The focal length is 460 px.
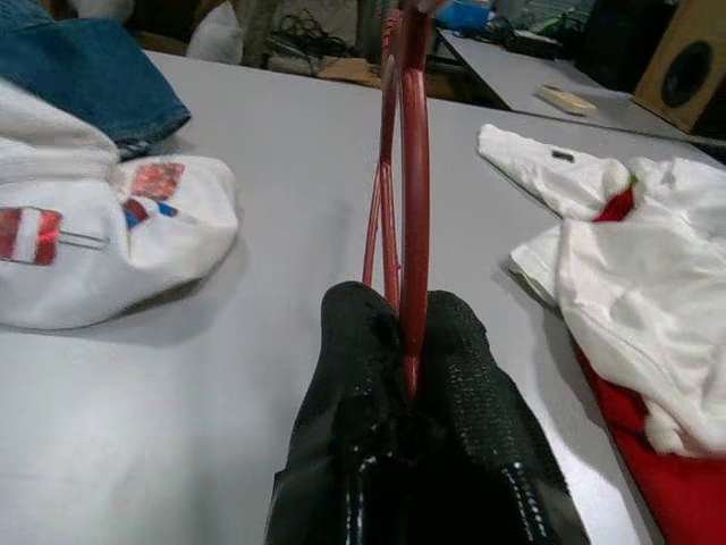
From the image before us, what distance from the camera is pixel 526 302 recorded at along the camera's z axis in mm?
340

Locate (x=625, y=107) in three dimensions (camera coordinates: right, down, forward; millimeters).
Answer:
(518, -312, 899)

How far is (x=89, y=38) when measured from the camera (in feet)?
1.246

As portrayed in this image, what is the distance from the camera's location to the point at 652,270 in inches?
12.00

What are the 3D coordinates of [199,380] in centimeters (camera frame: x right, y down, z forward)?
(-8.3, 5.8, 23.7)

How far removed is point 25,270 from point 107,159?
0.363ft

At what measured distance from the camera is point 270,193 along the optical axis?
0.407 meters

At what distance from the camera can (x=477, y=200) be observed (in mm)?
463

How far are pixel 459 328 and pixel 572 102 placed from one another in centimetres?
86.2

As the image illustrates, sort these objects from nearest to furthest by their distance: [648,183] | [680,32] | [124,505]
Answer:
[124,505], [648,183], [680,32]

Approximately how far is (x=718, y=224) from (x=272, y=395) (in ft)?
1.022

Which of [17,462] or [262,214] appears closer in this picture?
[17,462]

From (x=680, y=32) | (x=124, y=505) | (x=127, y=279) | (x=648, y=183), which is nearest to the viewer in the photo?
(x=124, y=505)

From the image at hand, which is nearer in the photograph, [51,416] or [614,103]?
[51,416]

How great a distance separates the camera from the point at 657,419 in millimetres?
233

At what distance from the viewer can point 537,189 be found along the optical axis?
0.489m

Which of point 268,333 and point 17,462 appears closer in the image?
point 17,462

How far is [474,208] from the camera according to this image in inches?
17.67

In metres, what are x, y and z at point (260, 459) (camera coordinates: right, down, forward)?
(-0.045, 0.087, 0.209)

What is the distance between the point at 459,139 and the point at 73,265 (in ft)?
1.581

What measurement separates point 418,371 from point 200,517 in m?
0.161

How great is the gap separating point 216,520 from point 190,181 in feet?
0.764

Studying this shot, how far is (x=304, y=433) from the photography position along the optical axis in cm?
6.2
